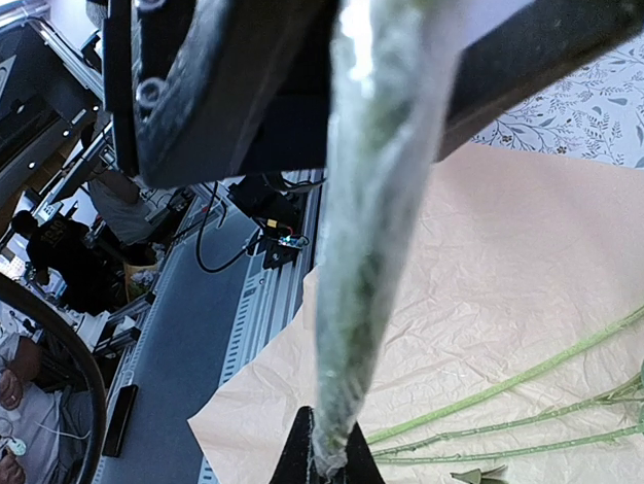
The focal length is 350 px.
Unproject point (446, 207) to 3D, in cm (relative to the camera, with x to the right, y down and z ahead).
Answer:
(14.5, -4.0, 39.0)

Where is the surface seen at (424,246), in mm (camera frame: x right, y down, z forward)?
(113, 5, 375)

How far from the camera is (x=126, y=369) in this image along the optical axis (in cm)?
69.6

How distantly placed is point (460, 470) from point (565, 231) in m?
0.243

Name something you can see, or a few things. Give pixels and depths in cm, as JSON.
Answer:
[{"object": "paper", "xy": [506, 252], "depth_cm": 32.0}]

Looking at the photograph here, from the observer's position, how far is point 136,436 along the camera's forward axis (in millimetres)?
504

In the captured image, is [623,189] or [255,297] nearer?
[623,189]

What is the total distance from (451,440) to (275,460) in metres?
0.186

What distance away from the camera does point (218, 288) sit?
650 mm

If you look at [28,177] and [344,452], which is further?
[28,177]

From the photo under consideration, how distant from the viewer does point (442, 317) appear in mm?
320

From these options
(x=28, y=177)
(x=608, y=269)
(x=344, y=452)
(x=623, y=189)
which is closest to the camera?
(x=344, y=452)

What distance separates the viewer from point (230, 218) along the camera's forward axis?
0.839 m

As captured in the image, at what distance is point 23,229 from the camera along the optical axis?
7.325 ft

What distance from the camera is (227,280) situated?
0.648 meters

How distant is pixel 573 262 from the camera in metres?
0.270

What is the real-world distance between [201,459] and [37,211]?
11.737ft

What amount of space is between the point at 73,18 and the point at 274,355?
2.736 ft
